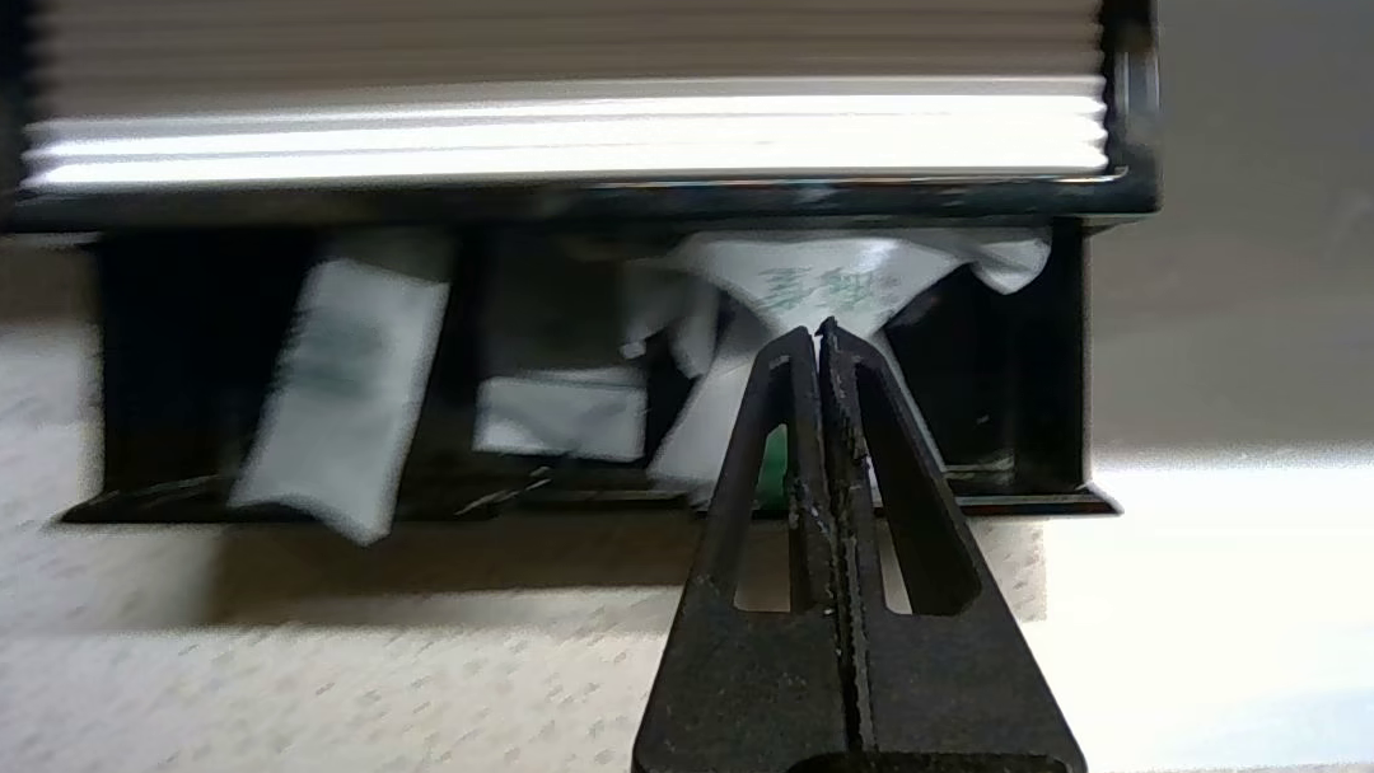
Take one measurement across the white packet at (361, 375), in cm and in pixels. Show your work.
Actual size ≈ 2.8 cm
Opposite edges: (282, 352), (423, 394)
Apparent size = √((423 − 282)² + (394 − 352)²) = 147 px
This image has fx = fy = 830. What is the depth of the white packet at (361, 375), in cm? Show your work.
Depth = focal length × actual size / apparent size = 830 × 2.8 / 147 = 15.8 cm
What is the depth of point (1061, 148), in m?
0.158
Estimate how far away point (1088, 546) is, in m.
0.345
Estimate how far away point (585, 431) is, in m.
0.203
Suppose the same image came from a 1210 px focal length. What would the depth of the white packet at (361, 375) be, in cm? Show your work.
Depth = focal length × actual size / apparent size = 1210 × 2.8 / 147 = 23.0 cm
